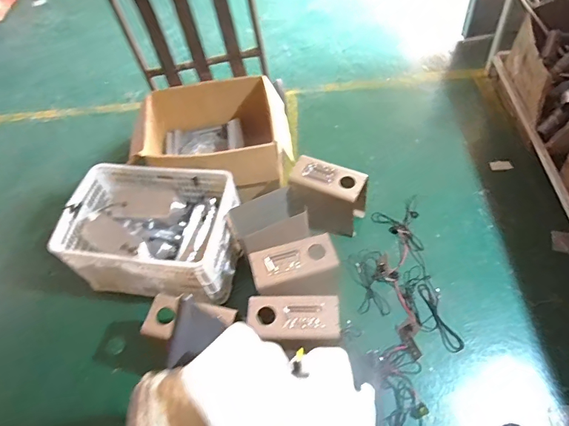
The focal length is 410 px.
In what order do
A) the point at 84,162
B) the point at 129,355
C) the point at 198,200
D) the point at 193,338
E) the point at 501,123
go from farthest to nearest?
the point at 84,162 → the point at 501,123 → the point at 198,200 → the point at 129,355 → the point at 193,338

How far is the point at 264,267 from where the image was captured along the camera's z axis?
1.367 metres

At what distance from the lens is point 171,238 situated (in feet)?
5.253

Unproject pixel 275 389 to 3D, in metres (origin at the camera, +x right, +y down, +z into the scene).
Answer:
(-0.015, 0.290, 0.672)

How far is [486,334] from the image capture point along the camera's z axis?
1410 millimetres

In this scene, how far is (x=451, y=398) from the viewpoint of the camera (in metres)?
1.317

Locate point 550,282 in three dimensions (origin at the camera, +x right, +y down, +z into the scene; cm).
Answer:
(100.9, 26.3, 156.6)

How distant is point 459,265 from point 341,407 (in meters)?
0.954

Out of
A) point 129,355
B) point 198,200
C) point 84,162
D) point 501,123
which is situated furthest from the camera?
point 84,162

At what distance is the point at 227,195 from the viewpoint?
5.219 feet

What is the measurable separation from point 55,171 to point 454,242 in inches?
78.49

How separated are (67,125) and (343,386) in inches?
83.45

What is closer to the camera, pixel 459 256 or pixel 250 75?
pixel 459 256

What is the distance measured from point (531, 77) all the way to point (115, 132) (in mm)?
2105

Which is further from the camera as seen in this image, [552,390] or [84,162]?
[84,162]

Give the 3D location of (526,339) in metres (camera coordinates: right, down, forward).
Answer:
(0.819, 0.430, 1.395)

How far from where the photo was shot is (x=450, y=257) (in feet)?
5.152

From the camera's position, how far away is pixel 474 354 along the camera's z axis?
4.539 feet

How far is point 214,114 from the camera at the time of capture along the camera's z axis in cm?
193.7

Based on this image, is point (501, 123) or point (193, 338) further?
point (501, 123)

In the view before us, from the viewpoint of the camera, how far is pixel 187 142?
195.8 cm

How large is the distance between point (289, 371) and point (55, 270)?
187.4cm

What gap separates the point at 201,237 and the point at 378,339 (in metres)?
0.745
